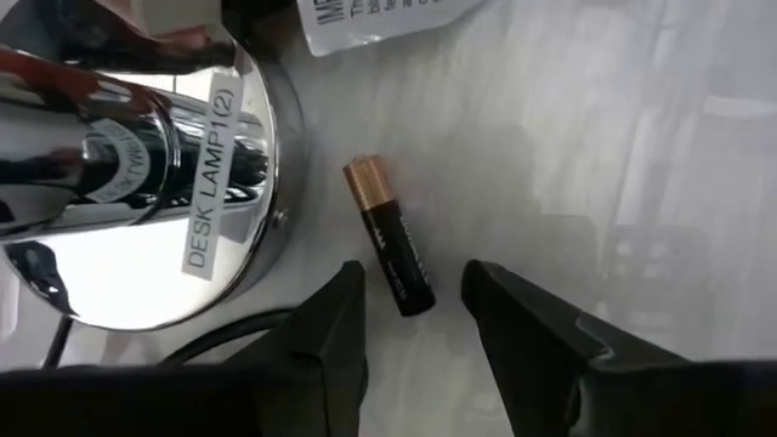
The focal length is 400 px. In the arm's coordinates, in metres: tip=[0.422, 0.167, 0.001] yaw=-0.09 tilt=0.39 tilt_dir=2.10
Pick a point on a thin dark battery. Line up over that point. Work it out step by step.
Thin dark battery: pixel (391, 253)
Going straight down, the gripper lands at: (425, 285)
Offset right in the image ≈ -0.009 m
Offset up in the image ≈ 0.009 m
Image right, in the arm's axes = (cos(yaw), sin(yaw)) = (cos(-0.09), sin(-0.09)) = (0.996, -0.090)
Image up, in the arm's axes = (-sin(yaw), cos(yaw)) = (0.090, 0.996)
Move = offset right * image right + offset up * image up = -0.009 * (0.996, -0.090) + 0.009 * (0.090, 0.996) = (-0.008, 0.010) m
New position = tip + move = (0.422, 0.167) + (-0.008, 0.010) = (0.414, 0.177) m
Distance to move = sqrt((-0.008)^2 + 0.010^2) = 0.013 m
Lined up before moving (within 0.02 m)? 0.013 < 0.02, so yes
